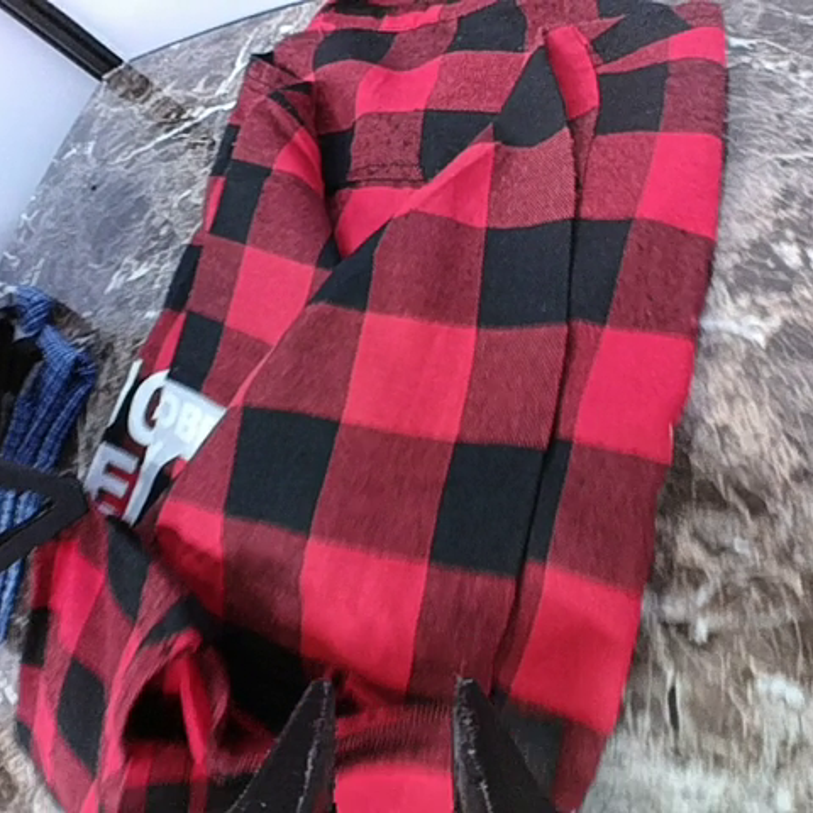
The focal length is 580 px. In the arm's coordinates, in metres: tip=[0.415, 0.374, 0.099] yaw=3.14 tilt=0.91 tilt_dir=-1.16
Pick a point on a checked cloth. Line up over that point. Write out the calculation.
Checked cloth: pixel (424, 339)
Spot straight below the gripper: (508, 666)
Offset right in the image ~ -0.020 m
Offset up in the image ~ 0.104 m
Image right, in the arm's axes = (cos(yaw), sin(yaw)) = (cos(3.14), sin(3.14)) = (-1.000, 0.002)
Image up, in the arm's axes = (-sin(yaw), cos(yaw)) = (-0.002, -1.000)
Move = offset right * image right + offset up * image up = -0.020 * (-1.000, 0.002) + 0.104 * (-0.002, -1.000) = (0.020, -0.104) m
Target = tip + move = (0.415, 0.374) + (0.020, -0.104) = (0.435, 0.270) m
Distance to move = sqrt(0.020**2 + (-0.104)**2) = 0.106 m
Lined up before moving (within 0.02 m)? 0.106 >= 0.02, so no
